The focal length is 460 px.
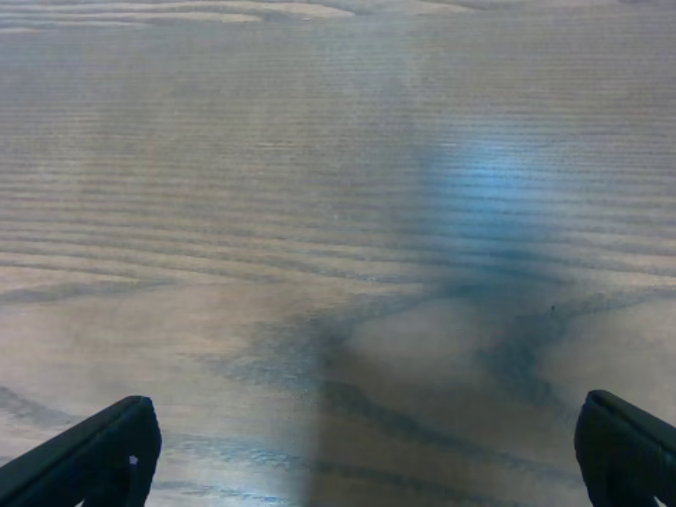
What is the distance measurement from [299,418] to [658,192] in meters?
0.195

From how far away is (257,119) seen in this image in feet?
0.851

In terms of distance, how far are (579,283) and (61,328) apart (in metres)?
0.239

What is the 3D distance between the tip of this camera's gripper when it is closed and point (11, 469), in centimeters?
5.8

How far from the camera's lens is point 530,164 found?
8.83 inches

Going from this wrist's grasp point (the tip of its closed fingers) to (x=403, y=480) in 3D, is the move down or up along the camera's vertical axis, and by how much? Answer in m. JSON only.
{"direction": "down", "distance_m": 0.053}

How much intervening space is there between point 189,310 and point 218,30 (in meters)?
0.187

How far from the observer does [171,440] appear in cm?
19.2

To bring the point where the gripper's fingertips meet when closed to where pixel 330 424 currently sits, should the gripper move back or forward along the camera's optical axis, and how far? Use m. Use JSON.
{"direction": "forward", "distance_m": 0.091}

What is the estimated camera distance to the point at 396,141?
24.1 centimetres

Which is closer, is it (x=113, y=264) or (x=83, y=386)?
(x=83, y=386)

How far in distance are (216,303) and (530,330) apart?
14.1 cm

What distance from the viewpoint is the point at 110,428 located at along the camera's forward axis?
86mm

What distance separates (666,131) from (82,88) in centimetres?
33.4

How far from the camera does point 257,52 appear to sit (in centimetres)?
28.2

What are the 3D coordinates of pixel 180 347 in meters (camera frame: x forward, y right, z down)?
(0.208, -0.070, 0.042)

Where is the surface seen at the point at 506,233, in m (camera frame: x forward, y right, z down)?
(0.211, 0.079, -0.010)

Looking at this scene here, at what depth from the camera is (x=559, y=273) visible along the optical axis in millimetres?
199

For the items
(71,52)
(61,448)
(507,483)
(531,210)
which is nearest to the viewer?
(61,448)

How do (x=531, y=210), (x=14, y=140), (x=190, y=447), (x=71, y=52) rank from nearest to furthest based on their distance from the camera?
1. (x=190, y=447)
2. (x=531, y=210)
3. (x=14, y=140)
4. (x=71, y=52)

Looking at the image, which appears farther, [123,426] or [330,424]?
[330,424]

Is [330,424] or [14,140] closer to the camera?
[330,424]

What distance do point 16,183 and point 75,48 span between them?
10.4 centimetres

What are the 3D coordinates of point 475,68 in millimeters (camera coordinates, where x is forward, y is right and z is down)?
(255, 78, -105)

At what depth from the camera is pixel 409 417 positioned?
0.600 feet

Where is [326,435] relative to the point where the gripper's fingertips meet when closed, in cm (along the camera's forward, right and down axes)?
(8.9, -0.8, 3.9)

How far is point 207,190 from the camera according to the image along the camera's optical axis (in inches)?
9.56
